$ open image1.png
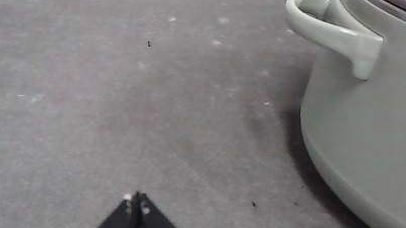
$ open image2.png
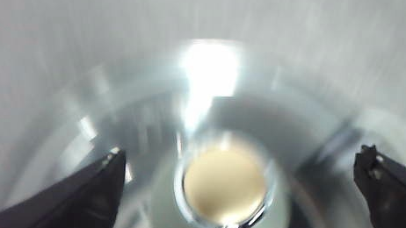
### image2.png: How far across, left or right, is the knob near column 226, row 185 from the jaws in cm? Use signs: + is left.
0.7

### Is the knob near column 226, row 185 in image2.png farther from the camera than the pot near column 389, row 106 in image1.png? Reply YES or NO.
NO

